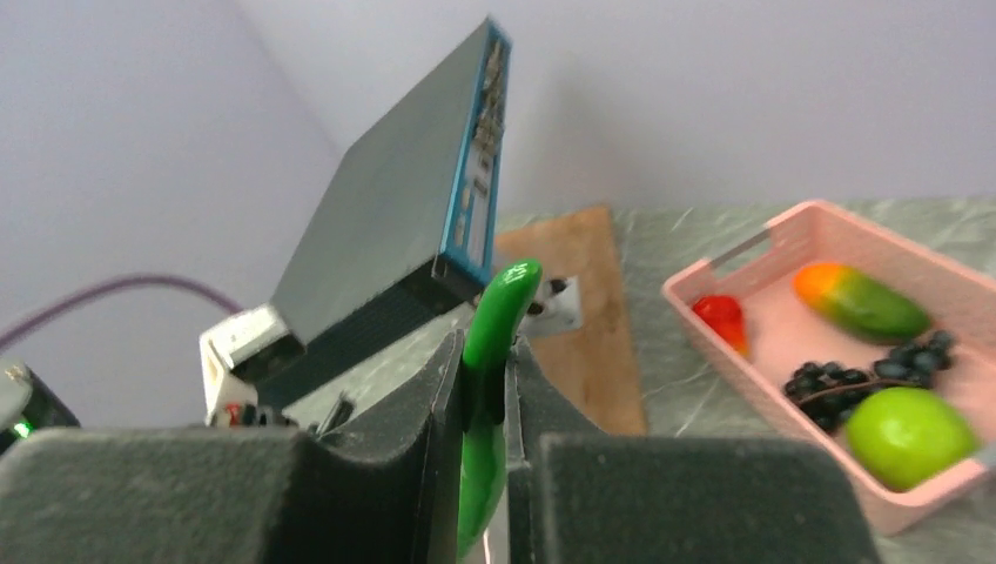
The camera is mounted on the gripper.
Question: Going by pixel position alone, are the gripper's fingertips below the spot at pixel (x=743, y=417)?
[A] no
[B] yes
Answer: [A]

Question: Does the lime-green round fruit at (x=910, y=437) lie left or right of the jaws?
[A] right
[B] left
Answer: [A]

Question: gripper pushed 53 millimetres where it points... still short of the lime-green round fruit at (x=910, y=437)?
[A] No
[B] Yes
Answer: [B]

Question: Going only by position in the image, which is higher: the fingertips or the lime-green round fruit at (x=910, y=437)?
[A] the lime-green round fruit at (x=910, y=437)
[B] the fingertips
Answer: [B]

